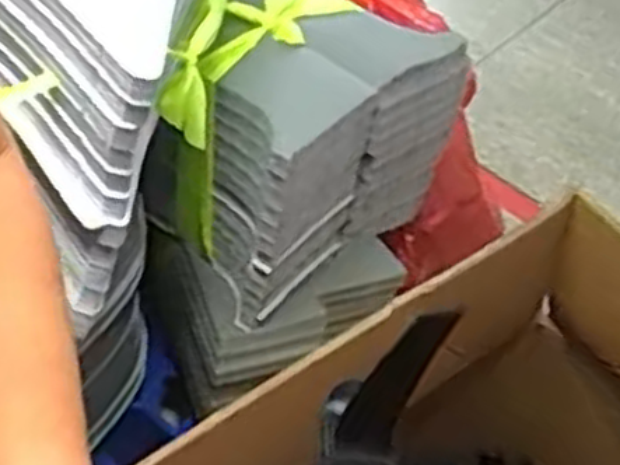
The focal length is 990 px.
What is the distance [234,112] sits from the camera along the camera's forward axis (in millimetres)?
822

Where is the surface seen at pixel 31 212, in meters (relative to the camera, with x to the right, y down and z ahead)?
(-0.100, -0.008, 0.357)

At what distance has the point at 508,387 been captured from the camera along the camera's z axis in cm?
110.3

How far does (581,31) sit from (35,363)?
5.380ft

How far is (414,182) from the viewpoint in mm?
968

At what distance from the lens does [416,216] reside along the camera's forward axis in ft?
3.440

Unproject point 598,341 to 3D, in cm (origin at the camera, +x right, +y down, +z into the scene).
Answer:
(25.9, 9.6, 89.5)

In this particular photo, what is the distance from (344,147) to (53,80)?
0.294 metres

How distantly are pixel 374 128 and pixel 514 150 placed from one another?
740mm

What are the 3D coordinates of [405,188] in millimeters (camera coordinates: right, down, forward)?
(93, -44, 964)

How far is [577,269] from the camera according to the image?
88.5cm

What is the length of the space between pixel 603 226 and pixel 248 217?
0.306 metres

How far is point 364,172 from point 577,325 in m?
0.242

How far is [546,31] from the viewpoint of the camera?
1.819 meters

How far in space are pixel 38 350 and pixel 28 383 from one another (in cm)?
1.2

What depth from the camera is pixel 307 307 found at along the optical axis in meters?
0.933

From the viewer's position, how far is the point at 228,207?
2.922ft

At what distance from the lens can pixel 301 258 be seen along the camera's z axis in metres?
0.891
